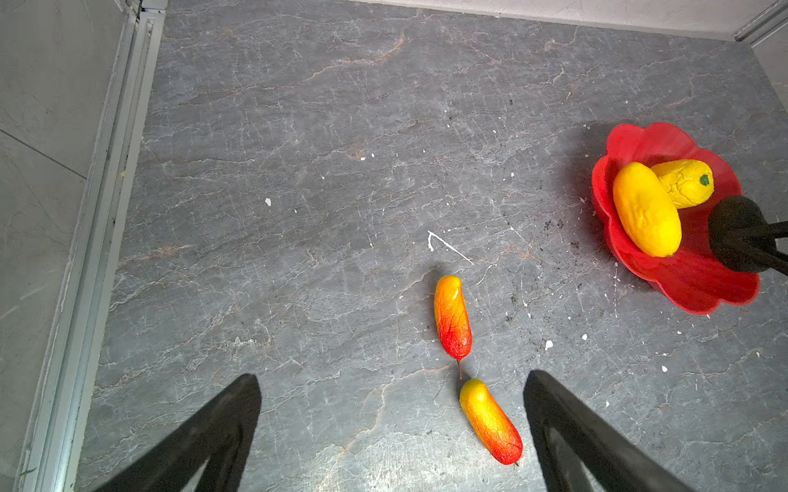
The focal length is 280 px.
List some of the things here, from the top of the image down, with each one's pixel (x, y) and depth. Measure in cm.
- yellow toy vegetable: [688, 183]; 36.3 cm
- yellow toy vegetable: [647, 212]; 35.6 cm
- red plastic bowl: [692, 279]; 36.6 cm

